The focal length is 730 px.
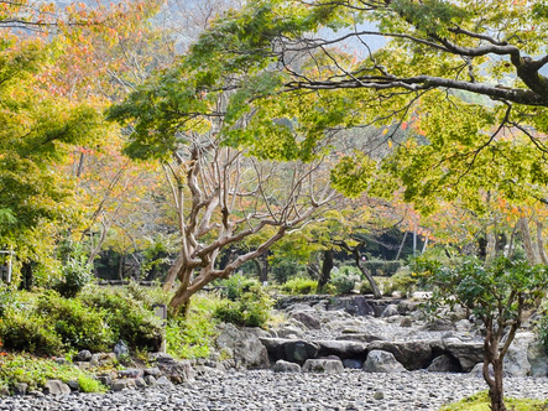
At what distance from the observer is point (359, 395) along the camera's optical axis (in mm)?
11167

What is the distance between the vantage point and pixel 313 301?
29.0m

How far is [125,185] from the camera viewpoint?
1936 centimetres

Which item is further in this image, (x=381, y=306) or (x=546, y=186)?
(x=381, y=306)

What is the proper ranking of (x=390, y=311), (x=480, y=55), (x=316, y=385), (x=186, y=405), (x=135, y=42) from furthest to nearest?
(x=390, y=311) > (x=135, y=42) > (x=316, y=385) > (x=186, y=405) > (x=480, y=55)

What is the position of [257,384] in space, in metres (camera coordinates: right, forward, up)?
(-0.28, 12.69, -3.14)

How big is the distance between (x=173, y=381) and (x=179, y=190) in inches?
205

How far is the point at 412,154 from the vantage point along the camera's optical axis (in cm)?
1018

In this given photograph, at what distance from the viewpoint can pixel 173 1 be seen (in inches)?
800

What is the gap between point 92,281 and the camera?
1591 centimetres

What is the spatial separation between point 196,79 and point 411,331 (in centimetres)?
1453

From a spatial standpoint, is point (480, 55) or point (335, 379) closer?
point (480, 55)

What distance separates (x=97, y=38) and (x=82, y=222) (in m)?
6.28

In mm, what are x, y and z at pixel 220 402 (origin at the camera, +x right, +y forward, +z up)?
(-763, 10456, -2847)

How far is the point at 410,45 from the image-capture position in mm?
9403

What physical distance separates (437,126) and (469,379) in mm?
5556

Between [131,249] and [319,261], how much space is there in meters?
11.6

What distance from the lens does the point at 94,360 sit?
39.8 ft

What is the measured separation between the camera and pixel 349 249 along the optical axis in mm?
27843

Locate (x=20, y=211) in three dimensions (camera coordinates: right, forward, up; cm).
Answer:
(-350, 1024, -8)

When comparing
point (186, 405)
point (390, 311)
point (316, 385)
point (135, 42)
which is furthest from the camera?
point (390, 311)

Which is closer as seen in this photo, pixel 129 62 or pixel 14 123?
pixel 14 123

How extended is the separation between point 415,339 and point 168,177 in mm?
6720
